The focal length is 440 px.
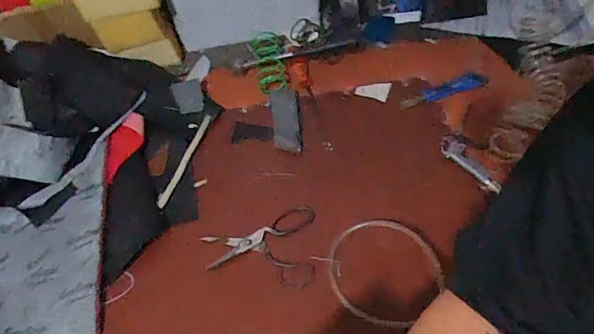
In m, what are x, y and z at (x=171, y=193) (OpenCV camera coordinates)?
(-0.220, 0.047, 0.775)

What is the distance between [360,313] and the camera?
0.647 meters

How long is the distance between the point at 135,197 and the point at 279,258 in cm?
27.7

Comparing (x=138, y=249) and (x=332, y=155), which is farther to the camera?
(x=332, y=155)

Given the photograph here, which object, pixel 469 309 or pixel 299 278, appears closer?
pixel 469 309

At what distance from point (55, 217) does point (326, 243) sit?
47.4 cm

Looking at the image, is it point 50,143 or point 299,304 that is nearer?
point 299,304

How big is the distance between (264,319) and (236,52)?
0.557 m

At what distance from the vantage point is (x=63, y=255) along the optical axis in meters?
0.727

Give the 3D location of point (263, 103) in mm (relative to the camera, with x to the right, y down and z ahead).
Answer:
(-66, -125, 872)

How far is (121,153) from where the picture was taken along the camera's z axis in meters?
0.788

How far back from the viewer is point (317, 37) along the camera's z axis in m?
0.943

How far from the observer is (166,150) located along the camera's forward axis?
0.817 meters

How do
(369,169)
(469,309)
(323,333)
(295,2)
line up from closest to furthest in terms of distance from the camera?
(469,309), (323,333), (369,169), (295,2)

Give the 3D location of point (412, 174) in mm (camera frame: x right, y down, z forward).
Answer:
(203, 13, 773)

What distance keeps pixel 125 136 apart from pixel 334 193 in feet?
1.290

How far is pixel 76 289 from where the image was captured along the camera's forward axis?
688 mm

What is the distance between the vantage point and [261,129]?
84.8 centimetres

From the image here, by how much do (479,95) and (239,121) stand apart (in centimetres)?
46.9

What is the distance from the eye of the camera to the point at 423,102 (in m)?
0.845

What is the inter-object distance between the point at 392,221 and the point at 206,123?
15.71 inches

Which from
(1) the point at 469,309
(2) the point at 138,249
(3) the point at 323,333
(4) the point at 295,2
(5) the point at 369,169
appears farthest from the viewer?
(4) the point at 295,2

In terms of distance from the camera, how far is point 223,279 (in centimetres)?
68.7
